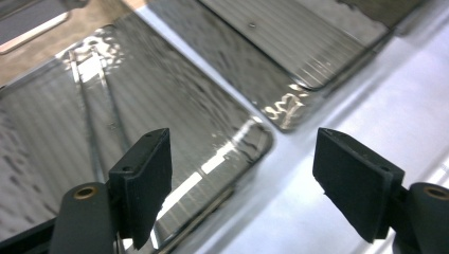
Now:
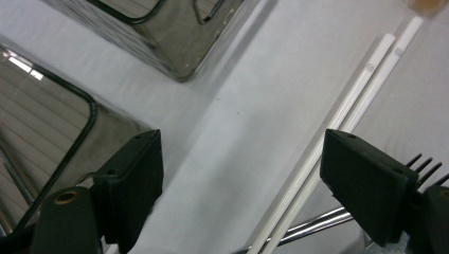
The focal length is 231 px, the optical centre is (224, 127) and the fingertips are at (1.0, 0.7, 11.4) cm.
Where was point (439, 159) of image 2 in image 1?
out of view
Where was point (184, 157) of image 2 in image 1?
[276, 194]
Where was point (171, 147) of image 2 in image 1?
[264, 183]
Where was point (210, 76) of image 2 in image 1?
[307, 136]
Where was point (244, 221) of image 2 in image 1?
out of view
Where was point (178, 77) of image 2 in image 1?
[281, 129]
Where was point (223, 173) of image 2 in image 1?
[303, 212]
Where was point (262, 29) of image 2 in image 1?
[354, 112]
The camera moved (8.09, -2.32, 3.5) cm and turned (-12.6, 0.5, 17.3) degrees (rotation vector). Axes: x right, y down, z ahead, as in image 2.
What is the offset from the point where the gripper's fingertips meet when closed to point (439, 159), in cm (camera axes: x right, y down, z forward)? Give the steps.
Same point in image 1: out of view, so can't triangulate
Depth by eye ≈ 14.8 cm
Right of the camera ≈ 14.0 cm
Down from the camera ≈ 2.1 cm
Offset = (right, down, depth) − fingertips = (14.0, 2.1, 14.8) − (1.0, 0.7, 11.4) = (13.0, 1.4, 3.4) cm
Between the fingers? no
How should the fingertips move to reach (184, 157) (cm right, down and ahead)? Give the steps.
Same point in image 1: (276, 194)
Lens distortion: small
Without the rotation = (276, 194) rotated by (12.6, -0.5, -17.3) degrees = (282, 125)
Shift in x = 282 − 184 = 98 px
Pixels from centre = 282 − 224 = 58 px
Depth = (focal length × move right − pixels from centre × move ahead) ÷ shift = (231 × 8.09 − 58 × 3.5) ÷ 98 = (1868.79 − 203) ÷ 98 = 1665.79 ÷ 98 = 17.0 cm
Right of the camera = (x − centre x) × depth ÷ focal length = (184 − 224) × 17.0 ÷ 231 = -2.9 cm
Down from the camera = (y − centre y) × depth ÷ focal length = (157 − 127) × 17.0 ÷ 231 = 2.2 cm
Offset = (right, down, depth) − fingertips = (-2.9, 2.2, 17.0) − (1.0, 0.7, 11.4) = (-3.9, 1.5, 5.6) cm
Between the fingers? no
